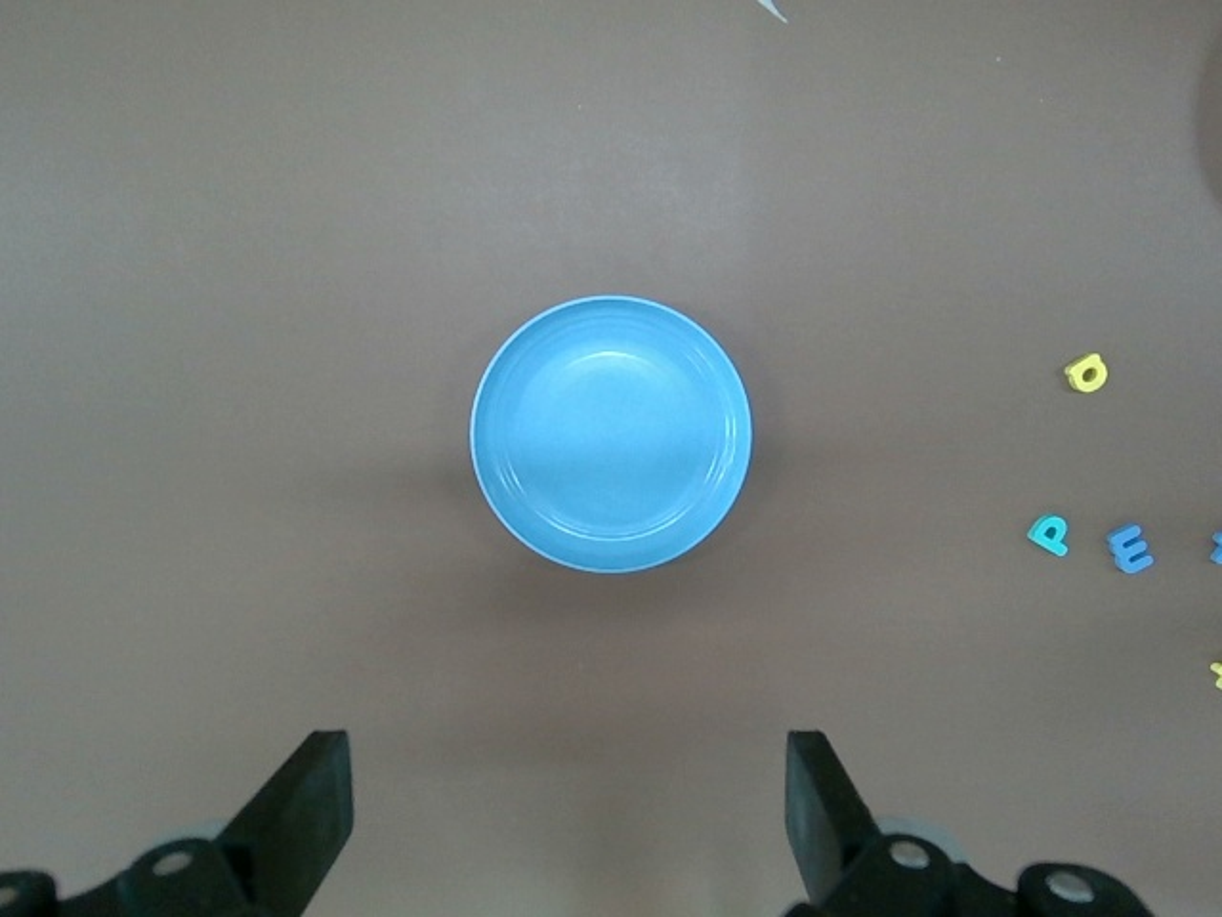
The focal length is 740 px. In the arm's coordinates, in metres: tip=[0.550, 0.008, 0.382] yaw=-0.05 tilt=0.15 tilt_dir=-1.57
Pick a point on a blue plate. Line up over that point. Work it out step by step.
Blue plate: at (608, 415)
Where the gripper would land: (598, 428)
Error right in the image ~ 0.007 m
Error up in the image ~ 0.009 m
Image right, in the arm's axes = (cos(yaw), sin(yaw)) = (cos(-0.05), sin(-0.05)) = (0.999, -0.050)
Image up, in the arm's axes = (-sin(yaw), cos(yaw)) = (0.050, 0.999)
Move = error right * image right + error up * image up = 0.007 * (0.999, -0.050) + 0.009 * (0.050, 0.999) = (0.007, 0.009) m
Target = tip + move = (0.550, 0.008) + (0.007, 0.009) = (0.557, 0.017) m
Length of the move = sqrt(0.007**2 + 0.009**2) = 0.011 m
Lined up before moving (within 0.02 m)? 0.011 < 0.02, so yes
